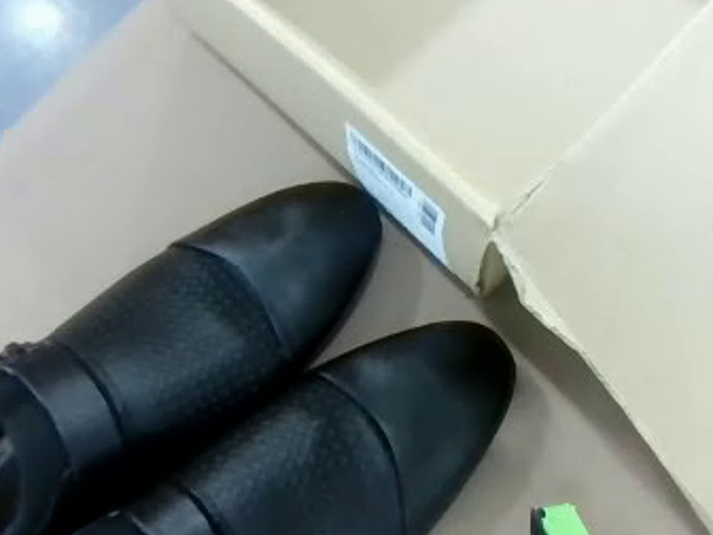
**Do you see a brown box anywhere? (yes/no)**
Yes.

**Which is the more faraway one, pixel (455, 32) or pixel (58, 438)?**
Pixel (455, 32).

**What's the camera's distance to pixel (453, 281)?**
35 cm.

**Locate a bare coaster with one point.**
Bare coaster not visible.

